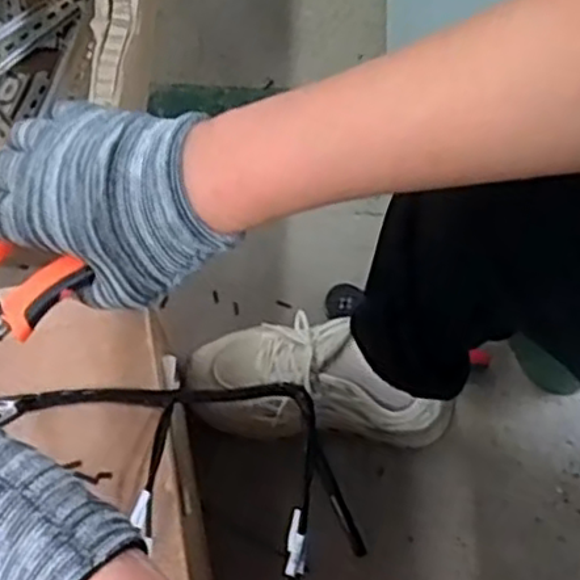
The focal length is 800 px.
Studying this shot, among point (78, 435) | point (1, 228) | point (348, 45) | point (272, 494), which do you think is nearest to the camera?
point (1, 228)

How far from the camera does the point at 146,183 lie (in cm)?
36.2

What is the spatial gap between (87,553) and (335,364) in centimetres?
39.6

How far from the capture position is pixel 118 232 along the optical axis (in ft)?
1.203

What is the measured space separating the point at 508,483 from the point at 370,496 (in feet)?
0.432

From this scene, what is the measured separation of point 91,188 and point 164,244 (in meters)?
0.043

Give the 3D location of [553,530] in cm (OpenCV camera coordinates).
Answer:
(24.3, 21.9, 78.4)

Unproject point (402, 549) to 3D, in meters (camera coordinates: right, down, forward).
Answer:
(0.102, 0.232, 0.772)

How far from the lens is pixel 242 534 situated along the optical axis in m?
0.768

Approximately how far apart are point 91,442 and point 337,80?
0.266 meters

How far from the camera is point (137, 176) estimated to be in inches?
14.33

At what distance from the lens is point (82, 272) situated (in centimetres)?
38.6

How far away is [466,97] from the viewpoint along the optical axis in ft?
1.096

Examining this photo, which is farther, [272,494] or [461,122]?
[272,494]

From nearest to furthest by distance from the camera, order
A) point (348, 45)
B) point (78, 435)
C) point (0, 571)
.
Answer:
point (0, 571) → point (78, 435) → point (348, 45)

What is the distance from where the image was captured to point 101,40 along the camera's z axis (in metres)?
0.620

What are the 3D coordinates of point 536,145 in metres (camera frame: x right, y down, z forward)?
(0.106, -0.063, 0.341)

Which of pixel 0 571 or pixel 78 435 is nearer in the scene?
pixel 0 571

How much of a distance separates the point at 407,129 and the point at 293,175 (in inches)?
2.15

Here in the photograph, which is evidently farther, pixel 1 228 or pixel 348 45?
pixel 348 45

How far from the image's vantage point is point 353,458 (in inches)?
31.24

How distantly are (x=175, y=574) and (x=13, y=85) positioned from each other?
1.937 ft

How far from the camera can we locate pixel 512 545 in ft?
2.564
